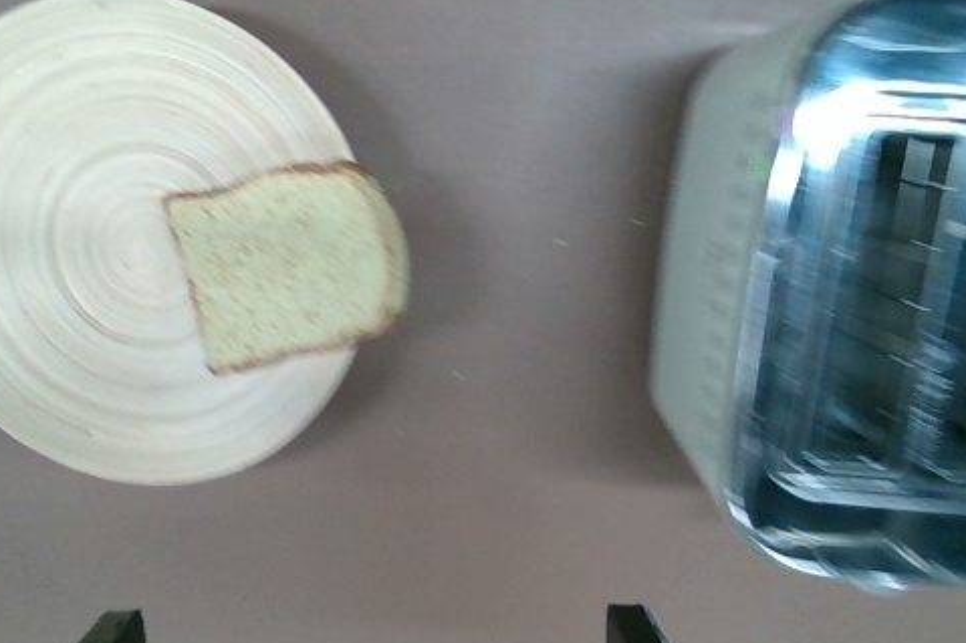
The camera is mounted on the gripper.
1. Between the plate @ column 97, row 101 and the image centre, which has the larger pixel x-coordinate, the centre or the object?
The centre.
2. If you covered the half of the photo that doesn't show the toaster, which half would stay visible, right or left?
Right.
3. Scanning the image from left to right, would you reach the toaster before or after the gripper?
After.
